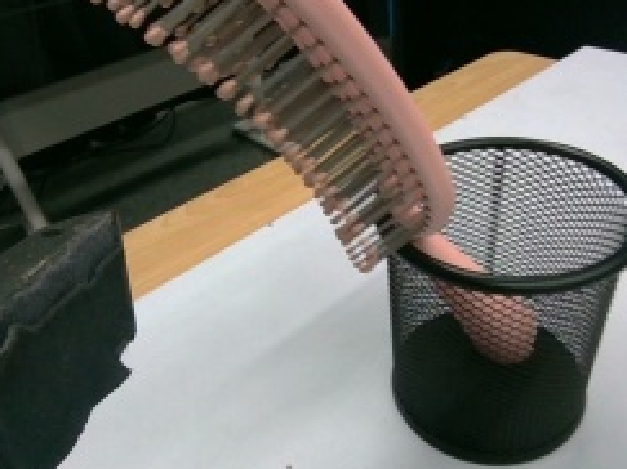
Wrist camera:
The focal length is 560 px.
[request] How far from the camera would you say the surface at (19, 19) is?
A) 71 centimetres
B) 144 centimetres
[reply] B)
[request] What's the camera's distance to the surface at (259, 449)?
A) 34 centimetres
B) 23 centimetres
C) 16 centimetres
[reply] B)
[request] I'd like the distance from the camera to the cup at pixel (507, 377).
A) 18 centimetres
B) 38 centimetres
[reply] A)
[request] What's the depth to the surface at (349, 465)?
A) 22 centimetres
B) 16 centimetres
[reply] A)
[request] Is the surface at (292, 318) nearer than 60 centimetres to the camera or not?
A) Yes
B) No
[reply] A)
